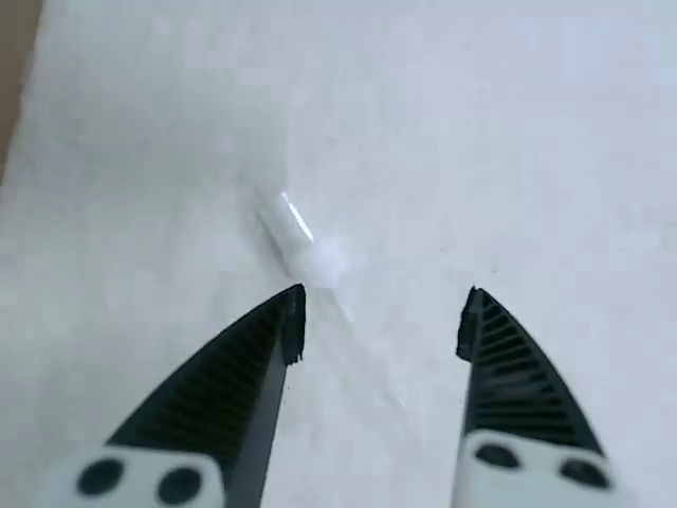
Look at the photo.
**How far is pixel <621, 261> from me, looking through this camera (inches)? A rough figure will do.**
10 inches.

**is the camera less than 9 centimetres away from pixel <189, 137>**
No.

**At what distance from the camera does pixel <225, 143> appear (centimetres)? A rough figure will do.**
20 centimetres.

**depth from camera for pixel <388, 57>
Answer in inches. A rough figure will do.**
8 inches.

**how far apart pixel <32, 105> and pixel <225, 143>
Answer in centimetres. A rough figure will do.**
7 centimetres.

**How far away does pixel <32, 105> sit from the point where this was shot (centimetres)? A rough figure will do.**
18 centimetres.

